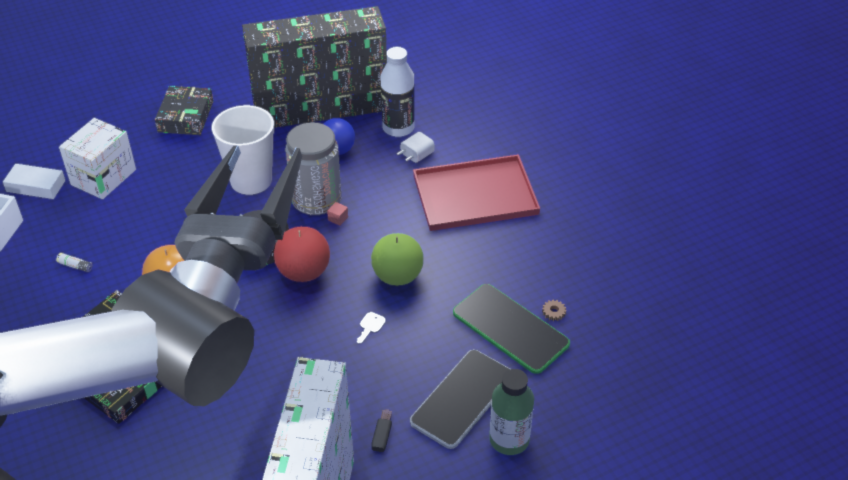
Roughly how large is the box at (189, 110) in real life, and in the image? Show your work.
Physical span ~ 7.9 cm
Edge pixels: (159, 108), (208, 112)
Span in pixels = sqrt((208 - 159)**2 + (112 - 108)**2) = 49 px
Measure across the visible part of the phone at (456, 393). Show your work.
Physical span ~ 6.7 cm
Edge pixels: (442, 382), (481, 414)
Span in pixels = sqrt((481 - 442)**2 + (414 - 382)**2) = 50 px
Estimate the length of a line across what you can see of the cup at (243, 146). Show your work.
Physical span ~ 12.9 cm
Edge pixels: (243, 106), (243, 193)
Span in pixels = 193 - 106 = 87 px
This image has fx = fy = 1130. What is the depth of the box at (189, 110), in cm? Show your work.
Depth = focal length * physical span / span in pixels = 1130 * 7.9 / 49 = 182.2 cm
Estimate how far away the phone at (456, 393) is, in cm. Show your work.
Depth = focal length * physical span / span in pixels = 1130 * 6.7 / 50 = 151.4 cm
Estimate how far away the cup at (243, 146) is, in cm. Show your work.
Depth = focal length * physical span / span in pixels = 1130 * 12.9 / 87 = 167.6 cm
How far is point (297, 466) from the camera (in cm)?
113.7
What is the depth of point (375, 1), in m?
2.045
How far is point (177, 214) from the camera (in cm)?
166.5
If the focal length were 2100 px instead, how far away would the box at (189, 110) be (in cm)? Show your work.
Depth = focal length * physical span / span in pixels = 2100 * 7.9 / 49 = 338.6 cm
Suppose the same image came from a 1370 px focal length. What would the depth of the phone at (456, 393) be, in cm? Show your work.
Depth = focal length * physical span / span in pixels = 1370 * 6.7 / 50 = 183.6 cm
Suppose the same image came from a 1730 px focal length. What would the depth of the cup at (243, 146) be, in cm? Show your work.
Depth = focal length * physical span / span in pixels = 1730 * 12.9 / 87 = 256.5 cm
